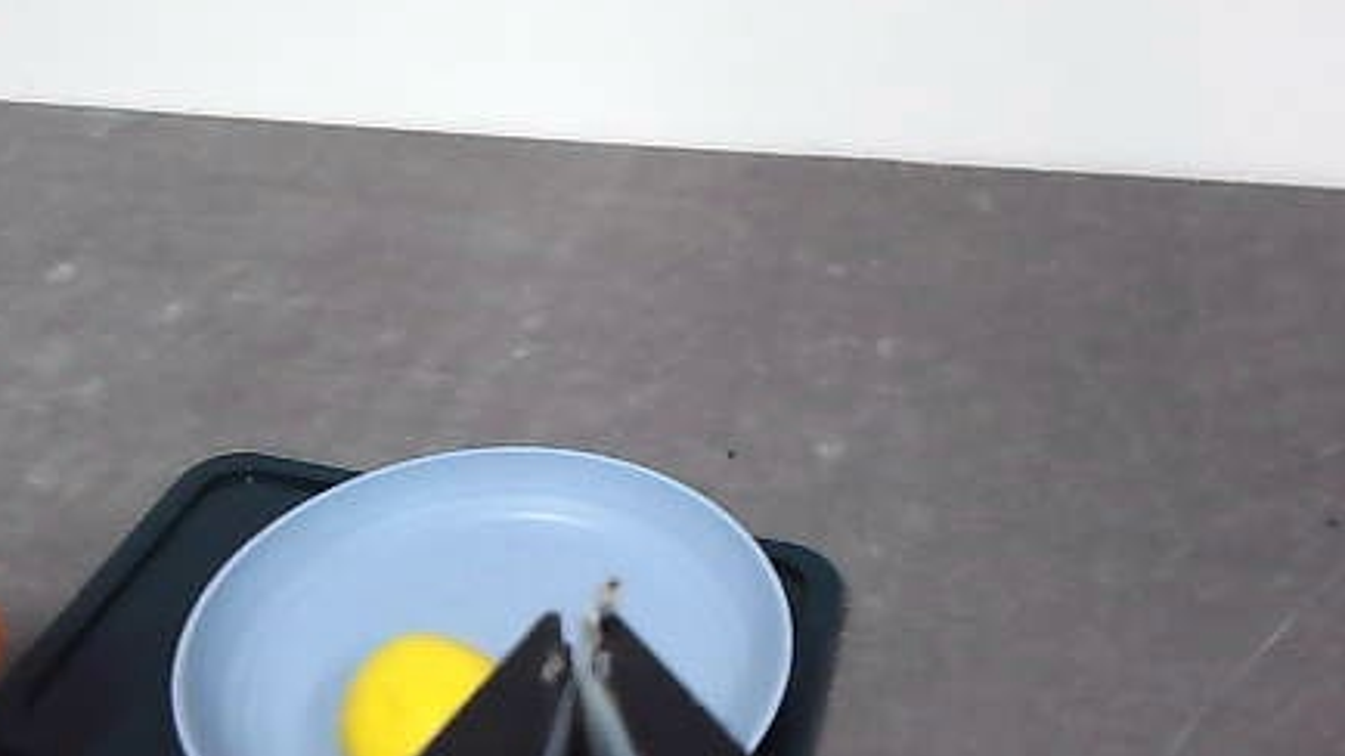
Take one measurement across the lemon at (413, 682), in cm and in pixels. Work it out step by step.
True span ≈ 4.4 cm
Edges: (348, 755), (454, 638)
Apparent span = √((454 − 348)² + (755 − 638)²) = 158 px
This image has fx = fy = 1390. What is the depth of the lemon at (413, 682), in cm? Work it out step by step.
Depth = focal length × true span ÷ apparent span = 1390 × 4.4 ÷ 158 = 38.7 cm
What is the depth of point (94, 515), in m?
0.565
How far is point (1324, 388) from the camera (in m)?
0.599
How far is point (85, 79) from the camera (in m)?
0.904
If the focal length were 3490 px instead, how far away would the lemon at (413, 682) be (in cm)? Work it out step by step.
Depth = focal length × true span ÷ apparent span = 3490 × 4.4 ÷ 158 = 97.2 cm
